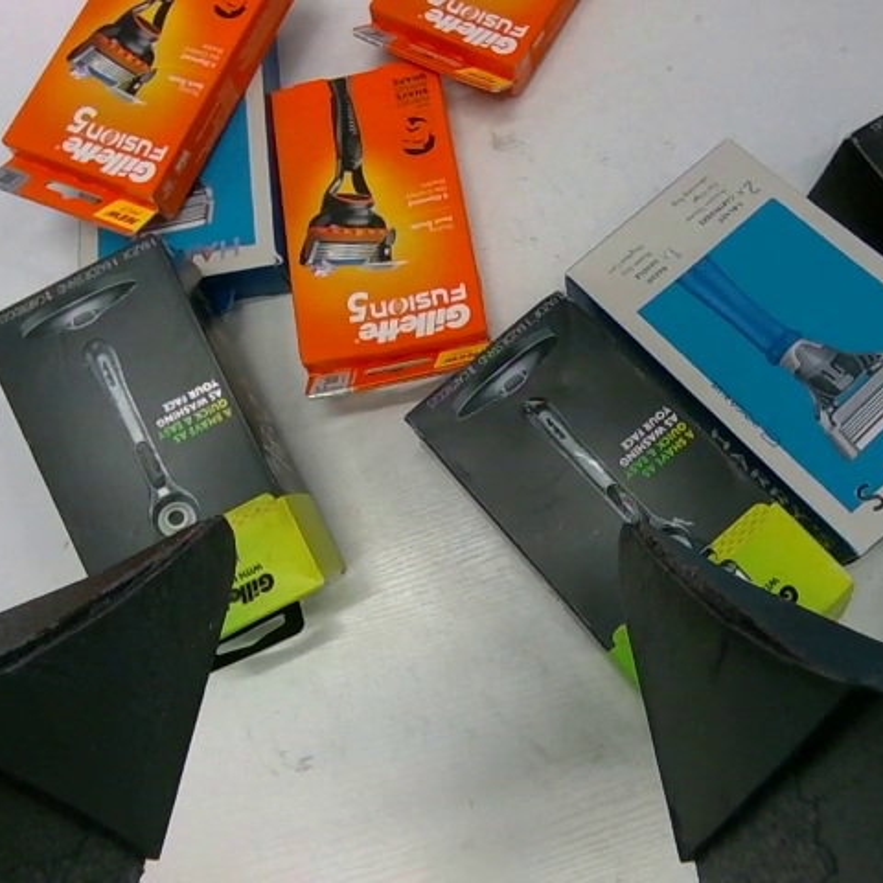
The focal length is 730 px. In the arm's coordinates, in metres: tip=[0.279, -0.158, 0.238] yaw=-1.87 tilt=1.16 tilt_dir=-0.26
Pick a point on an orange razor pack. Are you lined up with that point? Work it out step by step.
Orange razor pack: pixel (490, 45)
Going straight down, the gripper lands at: (488, 603)
Gap right in the picture ≈ 0.004 m
Gap up in the picture ≈ 0.305 m
Picture right, in the arm's axes = (cos(yaw), sin(yaw)) = (cos(-1.87), sin(-1.87)) = (-0.295, -0.956)
Picture up, in the arm's axes = (-sin(yaw), cos(yaw)) = (0.956, -0.295)
Move = gap right * picture right + gap up * picture up = 0.004 * (-0.295, -0.956) + 0.305 * (0.956, -0.295) = (0.290, -0.094) m
Goal = tip + move = (0.279, -0.158) + (0.290, -0.094) = (0.569, -0.252) m
Length of the move = sqrt(0.290^2 + (-0.094)^2) = 0.305 m
Lined up (within 0.02 m)? 0.305 >= 0.02, so no
